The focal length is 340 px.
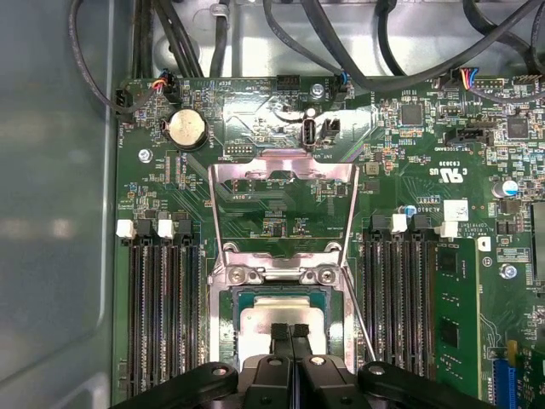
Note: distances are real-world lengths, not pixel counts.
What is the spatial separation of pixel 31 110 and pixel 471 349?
0.663 feet

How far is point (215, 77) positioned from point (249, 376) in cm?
15.2

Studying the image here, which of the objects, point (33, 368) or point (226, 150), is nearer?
point (33, 368)

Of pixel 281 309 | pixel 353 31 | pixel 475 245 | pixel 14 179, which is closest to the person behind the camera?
pixel 14 179

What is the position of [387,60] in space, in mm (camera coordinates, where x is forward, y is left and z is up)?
(193, -68, 85)

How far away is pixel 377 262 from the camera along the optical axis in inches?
6.98

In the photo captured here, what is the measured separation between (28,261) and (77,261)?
0.032 m

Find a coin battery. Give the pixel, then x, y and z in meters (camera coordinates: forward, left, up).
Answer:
[186, 129], at (0.180, 0.045, 0.042)

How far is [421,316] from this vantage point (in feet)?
0.571

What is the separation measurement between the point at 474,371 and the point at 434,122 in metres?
0.124

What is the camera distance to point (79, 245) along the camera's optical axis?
154 millimetres

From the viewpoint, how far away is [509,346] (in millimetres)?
168

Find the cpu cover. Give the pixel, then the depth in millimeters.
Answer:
(281, 173), 177 millimeters

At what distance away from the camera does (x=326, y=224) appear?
181mm

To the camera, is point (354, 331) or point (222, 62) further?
point (222, 62)

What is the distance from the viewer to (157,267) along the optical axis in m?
0.178

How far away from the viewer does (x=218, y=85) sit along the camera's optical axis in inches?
7.37

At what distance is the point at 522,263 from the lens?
17.8cm

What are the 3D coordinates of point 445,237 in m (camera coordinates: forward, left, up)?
(0.163, -0.085, -0.014)
